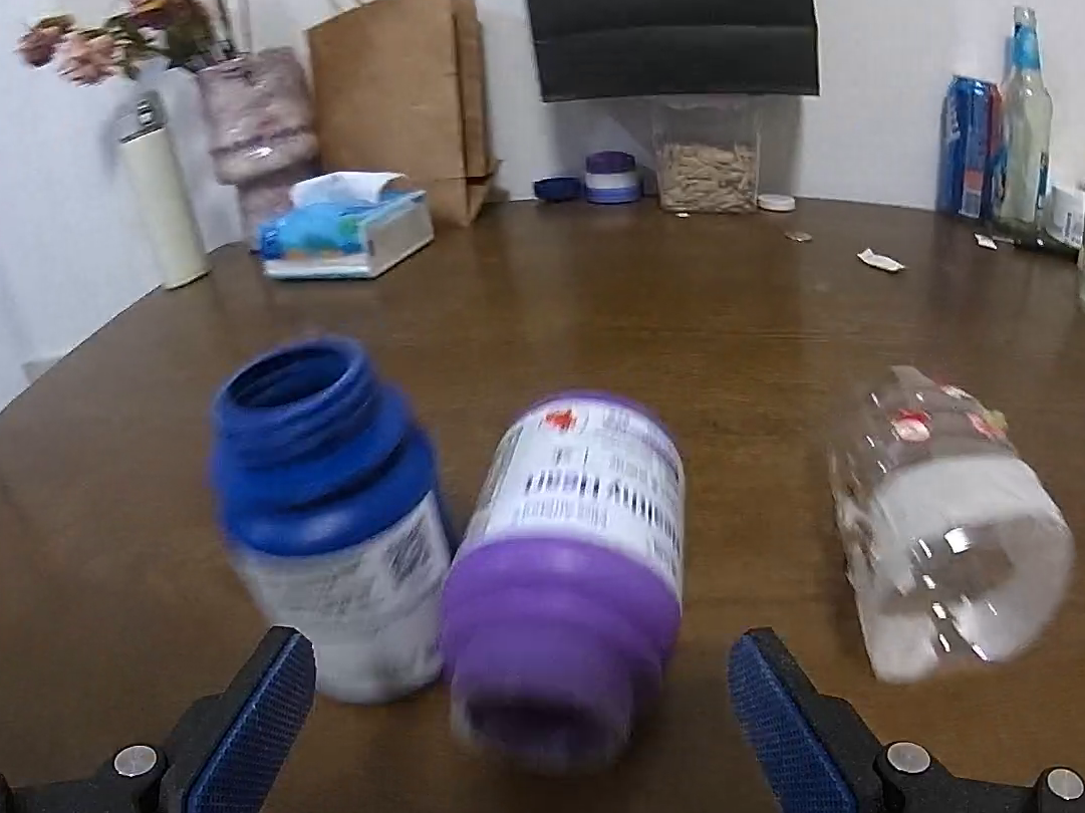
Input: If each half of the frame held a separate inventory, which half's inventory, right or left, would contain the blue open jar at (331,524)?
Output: Left
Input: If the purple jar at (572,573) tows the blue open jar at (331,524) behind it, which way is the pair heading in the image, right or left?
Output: Right
